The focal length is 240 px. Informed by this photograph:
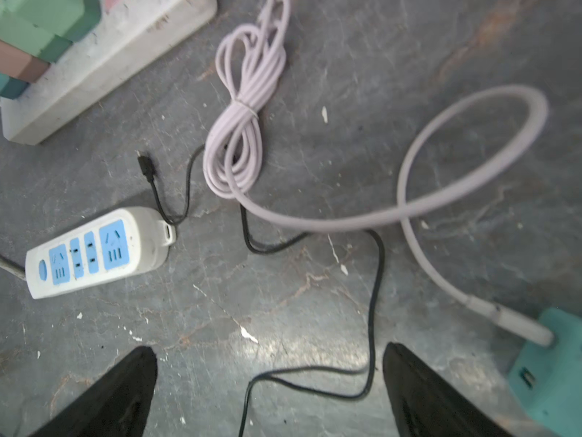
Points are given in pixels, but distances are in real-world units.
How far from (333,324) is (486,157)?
115 mm

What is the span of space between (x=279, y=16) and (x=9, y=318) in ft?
1.67

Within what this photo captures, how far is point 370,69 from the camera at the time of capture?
145 millimetres

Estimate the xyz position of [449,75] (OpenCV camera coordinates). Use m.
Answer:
(0.080, -0.068, 0.132)

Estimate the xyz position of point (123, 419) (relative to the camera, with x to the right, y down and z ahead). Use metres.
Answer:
(-0.054, 0.061, 0.075)

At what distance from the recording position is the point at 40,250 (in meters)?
0.23

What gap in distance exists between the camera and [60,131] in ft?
0.87

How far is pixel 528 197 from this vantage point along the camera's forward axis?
0.400 ft

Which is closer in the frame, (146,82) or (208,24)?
(208,24)

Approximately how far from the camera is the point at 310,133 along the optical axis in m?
0.16

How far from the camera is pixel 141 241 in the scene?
178mm

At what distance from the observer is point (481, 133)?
0.418 feet

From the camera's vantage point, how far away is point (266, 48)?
0.15 metres

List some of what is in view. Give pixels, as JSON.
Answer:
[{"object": "lilac-corded teal plug", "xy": [577, 377]}, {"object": "black cable", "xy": [375, 288]}]

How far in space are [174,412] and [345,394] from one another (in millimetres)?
154

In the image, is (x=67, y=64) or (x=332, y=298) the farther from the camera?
(x=67, y=64)
